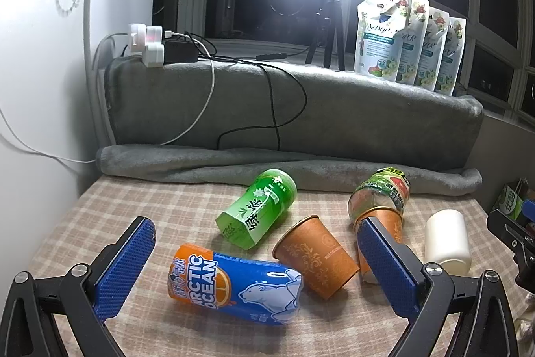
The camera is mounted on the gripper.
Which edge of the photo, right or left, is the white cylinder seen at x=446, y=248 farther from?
left
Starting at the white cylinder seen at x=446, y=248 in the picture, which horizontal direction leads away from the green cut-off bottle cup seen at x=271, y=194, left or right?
right
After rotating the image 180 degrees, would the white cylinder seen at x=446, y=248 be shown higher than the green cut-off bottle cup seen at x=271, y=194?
yes
